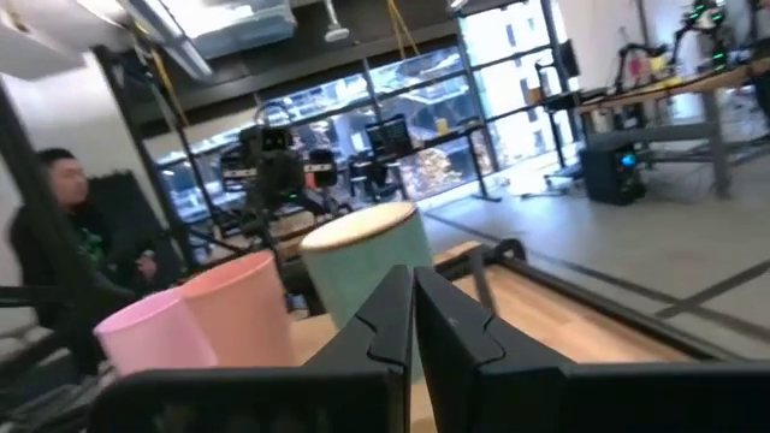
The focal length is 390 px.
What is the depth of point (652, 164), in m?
3.770
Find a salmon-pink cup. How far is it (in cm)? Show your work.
Pixel: (234, 298)
Endpoints: (202, 330), (285, 305)
Apparent span = sqrt((285 - 202)^2 + (330 - 305)^2) = 87 px
Actual span ≈ 6.7 cm
Depth = focal length * actual span / apparent span = 390 * 6.7 / 87 = 30.0 cm
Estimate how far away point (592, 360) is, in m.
0.456
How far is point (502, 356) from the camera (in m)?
0.061
